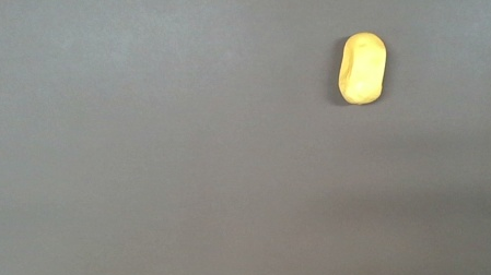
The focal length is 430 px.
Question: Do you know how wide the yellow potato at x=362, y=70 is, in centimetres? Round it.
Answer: 6 centimetres

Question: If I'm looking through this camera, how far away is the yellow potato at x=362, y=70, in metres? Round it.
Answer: 0.55 metres

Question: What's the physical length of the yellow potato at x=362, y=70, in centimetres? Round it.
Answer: 9 centimetres

